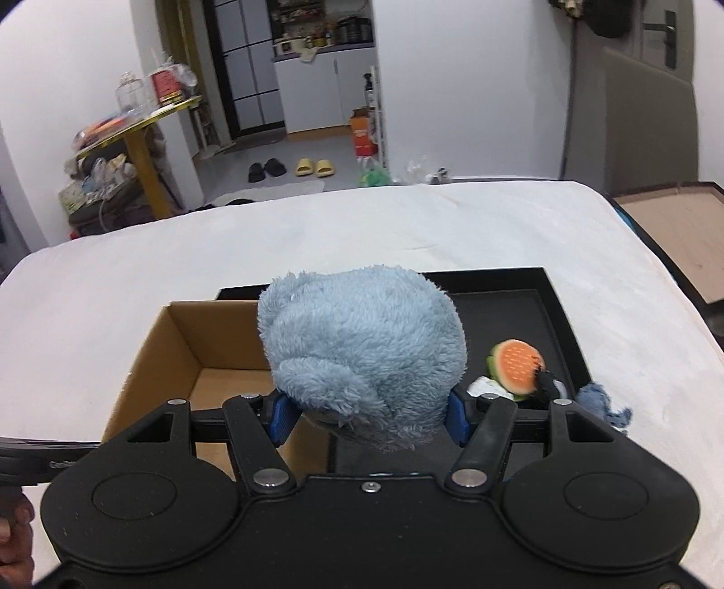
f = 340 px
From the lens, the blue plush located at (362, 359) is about 3.9in away.
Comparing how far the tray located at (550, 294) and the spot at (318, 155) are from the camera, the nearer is the tray located at (550, 294).
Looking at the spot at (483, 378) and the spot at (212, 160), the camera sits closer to the spot at (483, 378).
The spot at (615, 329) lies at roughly 12.8in from the camera.
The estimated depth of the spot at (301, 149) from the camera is 90.5in.
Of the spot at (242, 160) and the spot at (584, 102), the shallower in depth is the spot at (584, 102).
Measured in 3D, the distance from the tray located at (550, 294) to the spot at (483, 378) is 5.6in.
